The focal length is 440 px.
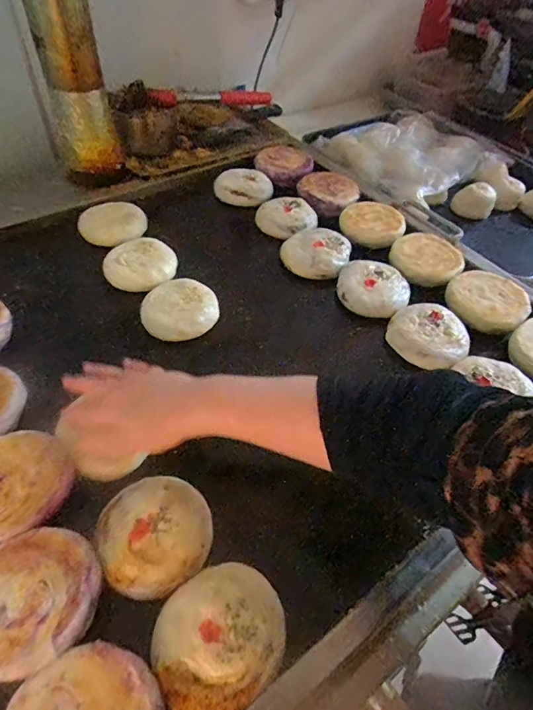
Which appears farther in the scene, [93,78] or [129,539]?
[93,78]

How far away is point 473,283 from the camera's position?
63.6 centimetres

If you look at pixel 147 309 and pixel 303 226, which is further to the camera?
pixel 303 226

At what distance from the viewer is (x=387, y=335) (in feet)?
1.906

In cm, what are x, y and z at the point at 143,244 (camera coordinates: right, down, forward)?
(-18.0, -16.1, 64.0)

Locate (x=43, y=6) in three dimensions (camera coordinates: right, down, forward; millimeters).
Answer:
(-304, -475, 599)

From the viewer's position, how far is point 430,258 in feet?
2.195

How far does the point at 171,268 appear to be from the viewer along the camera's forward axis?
63.9 centimetres

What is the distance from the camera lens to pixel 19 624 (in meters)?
0.332

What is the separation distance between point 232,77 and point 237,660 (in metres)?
1.200

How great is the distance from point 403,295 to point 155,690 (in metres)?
0.524

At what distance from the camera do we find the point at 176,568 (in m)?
0.366

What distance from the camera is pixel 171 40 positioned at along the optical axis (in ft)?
3.627

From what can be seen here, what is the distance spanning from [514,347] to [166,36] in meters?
1.119

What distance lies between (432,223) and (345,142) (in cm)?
38.7

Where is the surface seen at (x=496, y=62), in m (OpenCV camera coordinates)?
(0.683, -0.868, 1.302)

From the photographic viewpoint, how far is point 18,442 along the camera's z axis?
1.383 feet

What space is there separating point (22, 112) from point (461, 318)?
0.891 m

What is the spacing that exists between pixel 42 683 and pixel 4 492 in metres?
0.157

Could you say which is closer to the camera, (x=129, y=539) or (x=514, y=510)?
(x=514, y=510)

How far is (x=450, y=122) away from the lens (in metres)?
1.149

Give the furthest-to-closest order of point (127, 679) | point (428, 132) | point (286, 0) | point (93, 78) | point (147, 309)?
point (428, 132) > point (286, 0) > point (93, 78) > point (147, 309) > point (127, 679)

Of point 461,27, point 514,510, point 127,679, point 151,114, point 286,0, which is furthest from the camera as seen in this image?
point 461,27
